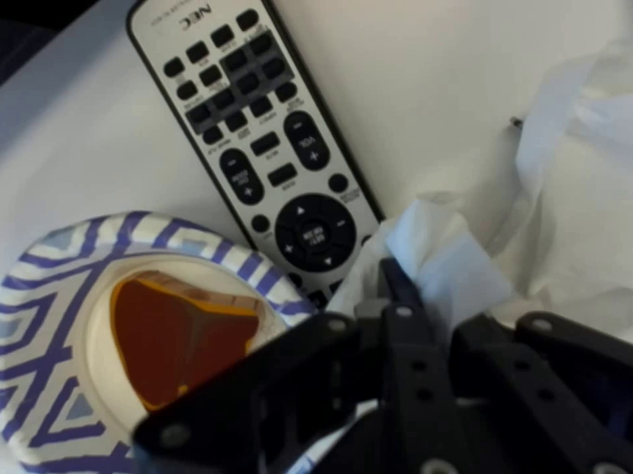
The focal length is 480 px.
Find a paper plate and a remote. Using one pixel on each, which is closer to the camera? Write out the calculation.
Paper plate: at (66, 407), depth ≈ 19.7 cm
Remote: at (219, 54), depth ≈ 17.5 cm
Comparison: 17.5 < 19.7
Closer to the camera: remote
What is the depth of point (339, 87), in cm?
18.2
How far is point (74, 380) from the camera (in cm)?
20.1
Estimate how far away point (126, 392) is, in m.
0.209
